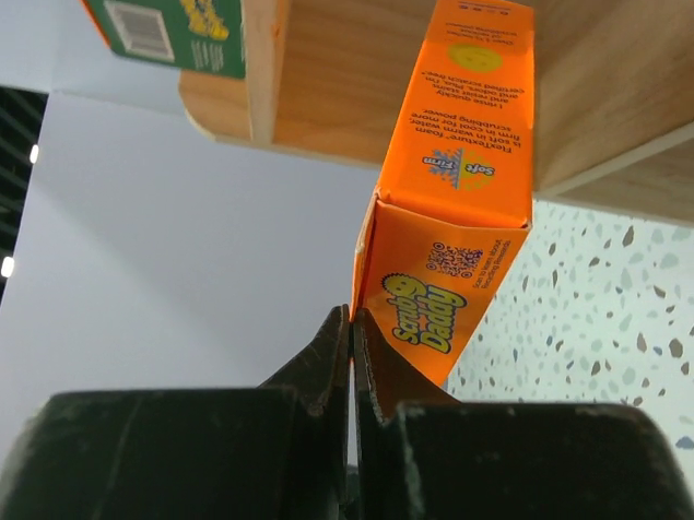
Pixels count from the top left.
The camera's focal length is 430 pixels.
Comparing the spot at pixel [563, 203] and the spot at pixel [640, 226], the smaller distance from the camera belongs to the spot at pixel [563, 203].
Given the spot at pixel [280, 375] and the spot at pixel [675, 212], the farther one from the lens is the spot at pixel [675, 212].
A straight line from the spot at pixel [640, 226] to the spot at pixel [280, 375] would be 52.5 cm long.
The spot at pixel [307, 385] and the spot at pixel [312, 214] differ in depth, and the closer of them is the spot at pixel [307, 385].
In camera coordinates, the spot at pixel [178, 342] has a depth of 87.5 cm.
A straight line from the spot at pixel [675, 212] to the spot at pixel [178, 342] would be 83.6 cm long.
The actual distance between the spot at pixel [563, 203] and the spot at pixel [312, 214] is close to 68.3 cm.
